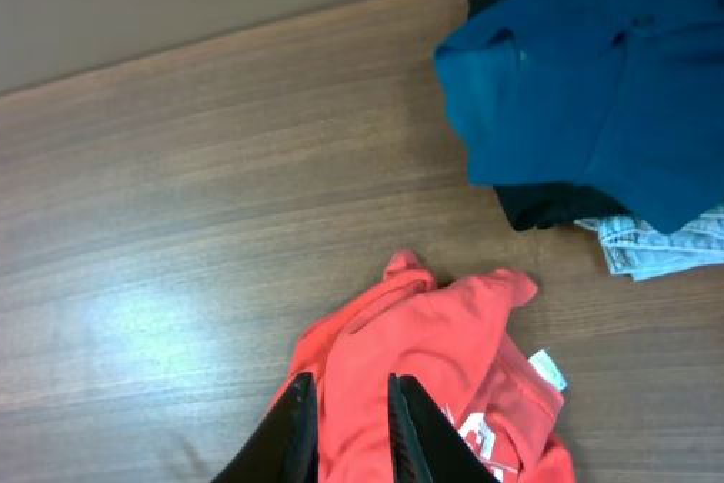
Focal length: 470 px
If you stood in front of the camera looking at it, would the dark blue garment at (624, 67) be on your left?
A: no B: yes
B
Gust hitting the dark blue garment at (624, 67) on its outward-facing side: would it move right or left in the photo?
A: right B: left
B
